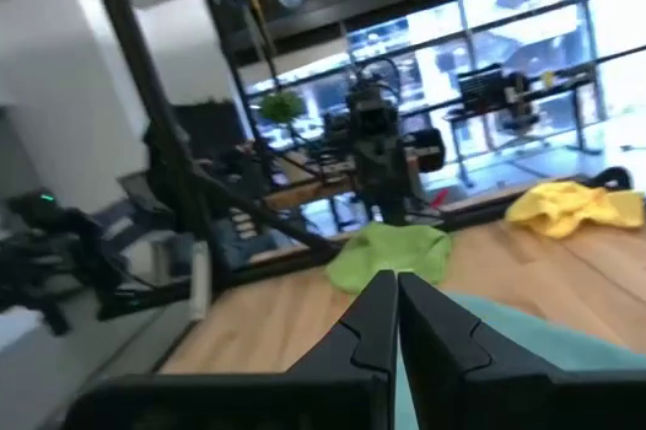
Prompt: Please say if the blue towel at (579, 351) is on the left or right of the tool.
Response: right

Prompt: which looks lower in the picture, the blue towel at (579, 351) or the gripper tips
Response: the blue towel at (579, 351)

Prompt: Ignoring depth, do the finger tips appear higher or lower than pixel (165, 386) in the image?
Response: higher

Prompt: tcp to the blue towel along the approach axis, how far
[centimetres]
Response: 19.9

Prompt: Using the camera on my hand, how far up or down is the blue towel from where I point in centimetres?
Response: 18.0 down

